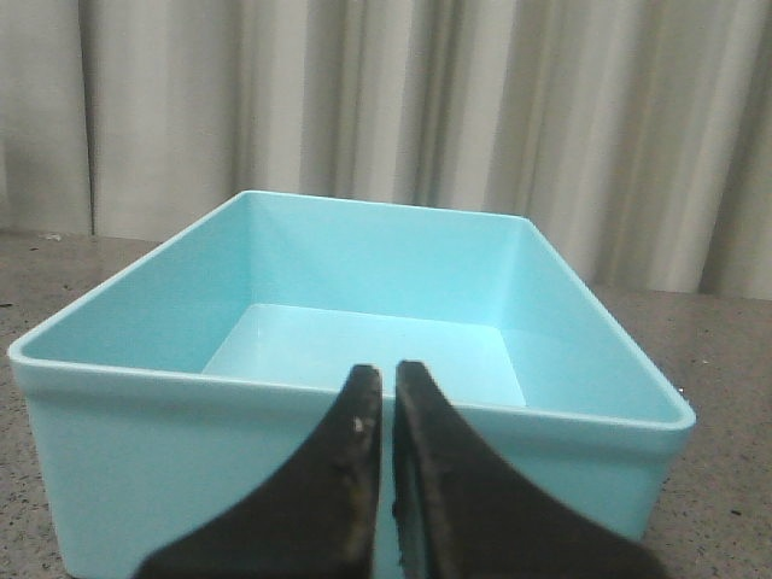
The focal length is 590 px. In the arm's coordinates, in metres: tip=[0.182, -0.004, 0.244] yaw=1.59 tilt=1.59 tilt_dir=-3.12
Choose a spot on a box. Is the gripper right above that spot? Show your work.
Box: pixel (290, 425)
Going straight down, the gripper lands: below the image
Offset right in the image ≈ -0.024 m
Offset up in the image ≈ 0.077 m
Image right, in the arm's axes = (cos(yaw), sin(yaw)) = (cos(1.59), sin(1.59)) = (-0.019, 1.000)
Image up, in the arm's axes = (-sin(yaw), cos(yaw)) = (-1.000, -0.019)
Move = offset right × image right + offset up × image up = -0.024 × (-0.019, 1.000) + 0.077 × (-1.000, -0.019) = (-0.077, -0.025) m
Target = tip + move = (0.182, -0.004) + (-0.077, -0.025) = (0.105, -0.029) m
Length of the move = √((-0.077)² + (-0.025)²) = 0.081 m
Lined up (within 0.02 m)? 0.081 ≥ 0.02, so no
